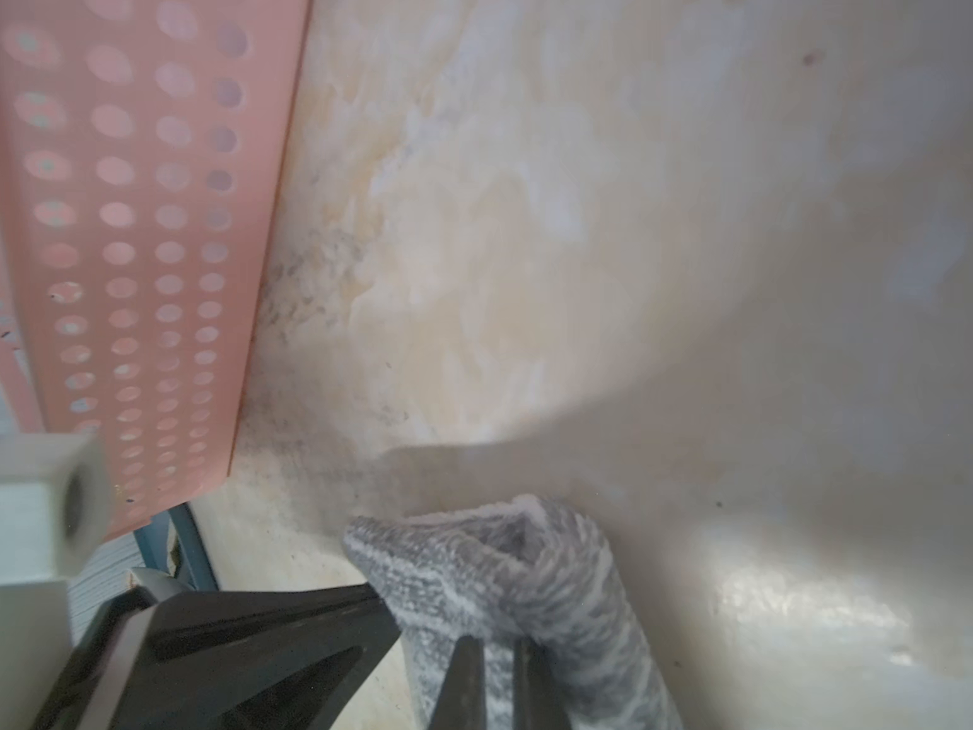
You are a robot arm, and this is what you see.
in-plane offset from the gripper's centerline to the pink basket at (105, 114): left by 4.5 inches; up by 3.9 inches
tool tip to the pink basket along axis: 2.9 inches
